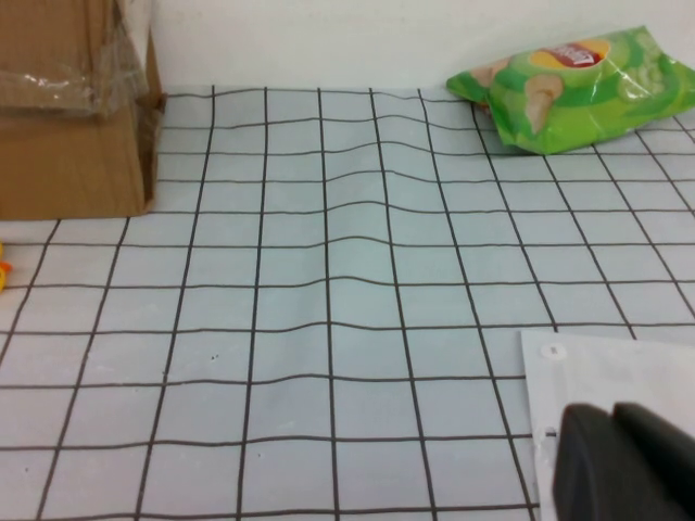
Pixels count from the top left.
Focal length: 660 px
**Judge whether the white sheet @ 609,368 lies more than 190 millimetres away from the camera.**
yes

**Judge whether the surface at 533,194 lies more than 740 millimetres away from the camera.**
no

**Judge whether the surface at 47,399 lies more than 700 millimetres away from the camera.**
no

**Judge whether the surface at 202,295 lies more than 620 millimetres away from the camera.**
no

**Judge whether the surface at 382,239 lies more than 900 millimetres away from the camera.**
no

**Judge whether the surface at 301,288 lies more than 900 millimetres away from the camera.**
no

